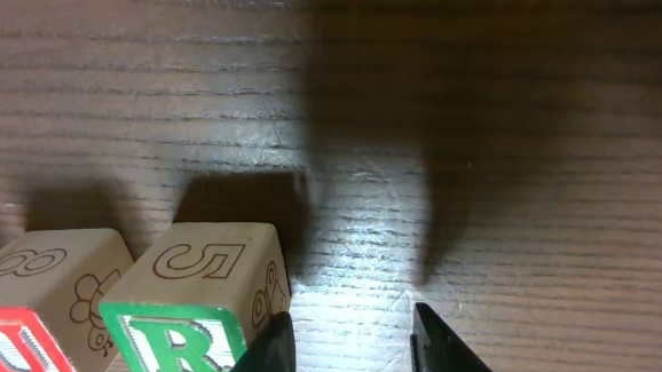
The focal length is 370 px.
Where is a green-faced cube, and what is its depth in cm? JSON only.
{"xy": [195, 299], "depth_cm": 7.6}
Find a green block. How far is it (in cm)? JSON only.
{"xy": [180, 342], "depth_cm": 7.9}
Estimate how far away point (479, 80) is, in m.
0.08
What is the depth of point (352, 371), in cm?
12.3
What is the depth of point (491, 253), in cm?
9.6
